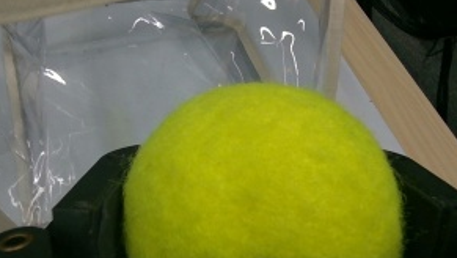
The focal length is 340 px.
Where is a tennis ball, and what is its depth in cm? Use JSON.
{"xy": [263, 202], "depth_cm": 6.2}
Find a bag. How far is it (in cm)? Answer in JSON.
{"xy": [49, 55], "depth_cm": 34.1}
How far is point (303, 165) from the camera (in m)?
0.064
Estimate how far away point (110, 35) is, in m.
0.362
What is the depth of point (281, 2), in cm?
42.4
